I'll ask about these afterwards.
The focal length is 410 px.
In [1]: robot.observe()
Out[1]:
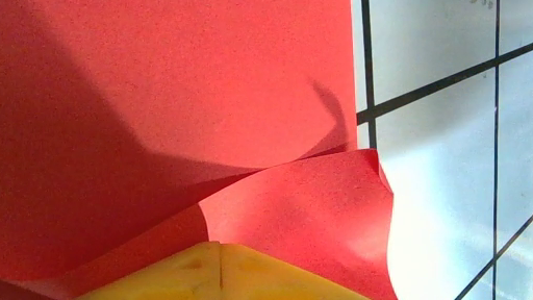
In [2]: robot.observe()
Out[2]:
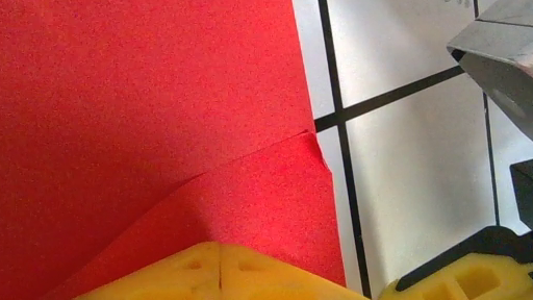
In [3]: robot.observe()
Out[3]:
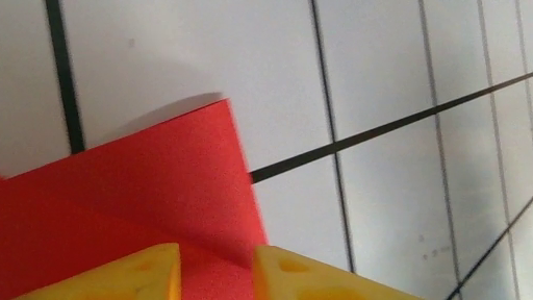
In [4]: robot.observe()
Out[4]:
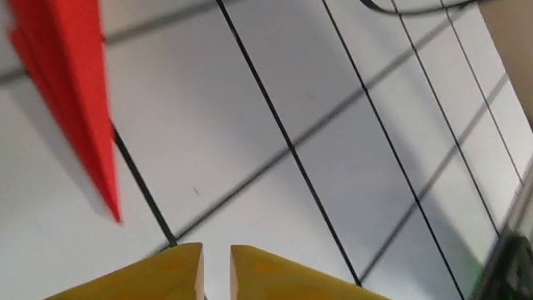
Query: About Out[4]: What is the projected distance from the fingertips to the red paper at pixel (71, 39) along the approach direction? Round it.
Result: 0.10m
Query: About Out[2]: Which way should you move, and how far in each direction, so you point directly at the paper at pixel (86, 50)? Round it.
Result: left by 0.02m, then up by 0.05m
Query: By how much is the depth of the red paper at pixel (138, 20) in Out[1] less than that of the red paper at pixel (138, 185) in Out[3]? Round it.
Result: 0.02m
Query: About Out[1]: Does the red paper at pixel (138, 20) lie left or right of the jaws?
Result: left
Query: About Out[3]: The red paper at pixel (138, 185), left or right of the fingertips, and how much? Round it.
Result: left by 0.02m
